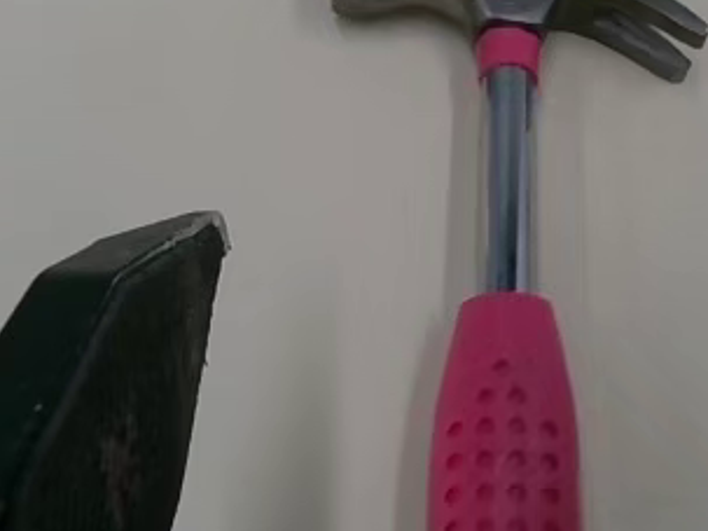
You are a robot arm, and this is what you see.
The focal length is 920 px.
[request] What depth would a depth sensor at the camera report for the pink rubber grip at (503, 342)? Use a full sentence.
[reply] In camera coordinates, the pink rubber grip at (503, 342) has a depth of 14 cm.
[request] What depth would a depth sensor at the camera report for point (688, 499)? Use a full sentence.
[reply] In camera coordinates, point (688, 499) has a depth of 14 cm.
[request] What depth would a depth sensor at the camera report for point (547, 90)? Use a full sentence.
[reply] In camera coordinates, point (547, 90) has a depth of 18 cm.
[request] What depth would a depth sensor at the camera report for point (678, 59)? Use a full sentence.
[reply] In camera coordinates, point (678, 59) has a depth of 17 cm.
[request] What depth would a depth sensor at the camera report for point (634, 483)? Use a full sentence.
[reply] In camera coordinates, point (634, 483) has a depth of 15 cm.
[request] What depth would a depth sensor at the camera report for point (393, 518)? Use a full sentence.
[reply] In camera coordinates, point (393, 518) has a depth of 14 cm.
